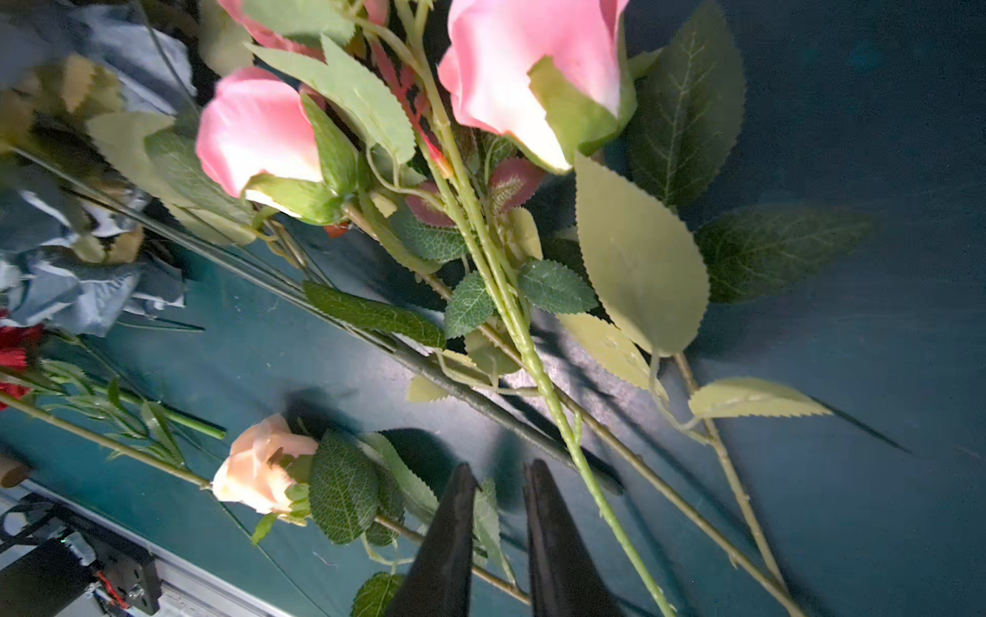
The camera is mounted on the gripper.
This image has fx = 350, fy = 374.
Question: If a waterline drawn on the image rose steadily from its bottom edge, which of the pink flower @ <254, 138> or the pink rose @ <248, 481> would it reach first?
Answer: The pink rose.

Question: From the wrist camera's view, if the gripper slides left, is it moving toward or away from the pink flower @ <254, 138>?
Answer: Toward.

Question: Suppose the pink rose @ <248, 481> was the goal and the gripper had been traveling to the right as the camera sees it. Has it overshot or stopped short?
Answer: Overshot.

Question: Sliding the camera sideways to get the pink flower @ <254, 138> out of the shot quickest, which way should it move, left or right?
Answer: Right.

